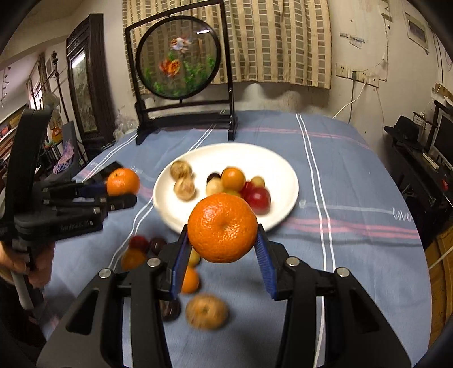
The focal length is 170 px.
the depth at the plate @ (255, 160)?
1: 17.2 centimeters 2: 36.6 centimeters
2: 36.6 centimeters
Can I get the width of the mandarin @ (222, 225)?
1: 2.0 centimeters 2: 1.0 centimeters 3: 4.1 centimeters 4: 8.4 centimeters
3: 4.1 centimeters
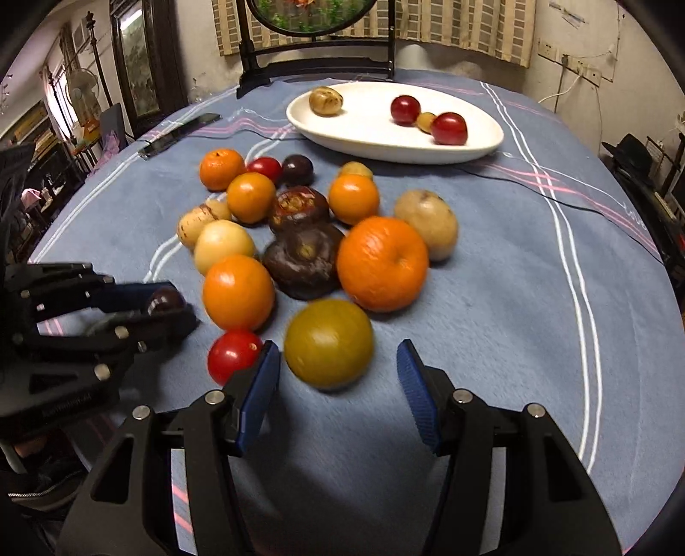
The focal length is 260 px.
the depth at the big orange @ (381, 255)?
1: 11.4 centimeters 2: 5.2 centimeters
1: 11.4 centimeters
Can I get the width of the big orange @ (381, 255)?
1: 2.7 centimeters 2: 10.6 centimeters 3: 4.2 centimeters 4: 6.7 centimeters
3: 4.2 centimeters
